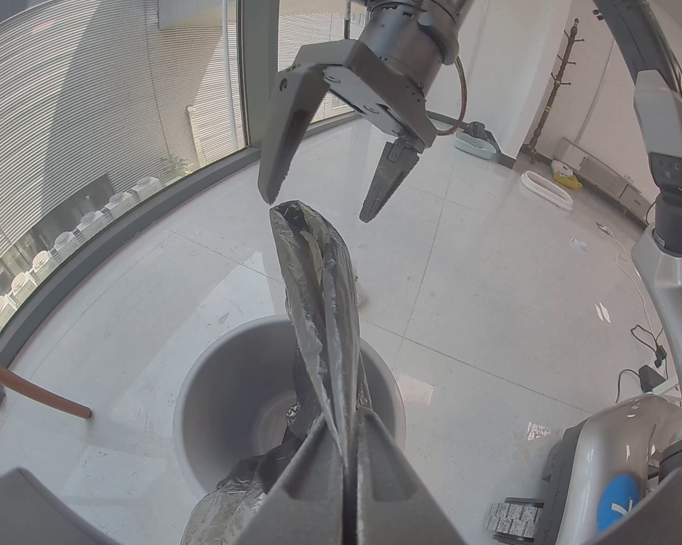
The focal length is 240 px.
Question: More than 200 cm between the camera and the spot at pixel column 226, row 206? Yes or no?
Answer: no

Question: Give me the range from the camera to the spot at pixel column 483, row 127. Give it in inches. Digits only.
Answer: 71.3

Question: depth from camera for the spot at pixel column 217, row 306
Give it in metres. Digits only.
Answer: 0.558

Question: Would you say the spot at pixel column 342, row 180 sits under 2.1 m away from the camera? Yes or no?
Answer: yes

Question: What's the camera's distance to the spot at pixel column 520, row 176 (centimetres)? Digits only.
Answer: 152.7

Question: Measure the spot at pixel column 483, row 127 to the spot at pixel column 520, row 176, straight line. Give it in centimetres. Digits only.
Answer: 65.7

